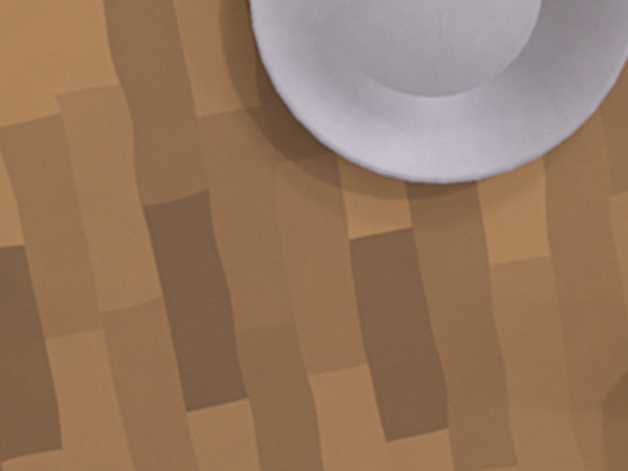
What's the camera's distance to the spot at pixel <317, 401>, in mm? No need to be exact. around 456 millimeters
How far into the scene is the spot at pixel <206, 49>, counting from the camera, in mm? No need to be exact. around 423 millimeters
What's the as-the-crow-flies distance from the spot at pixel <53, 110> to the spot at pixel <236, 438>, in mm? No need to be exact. around 168 millimeters
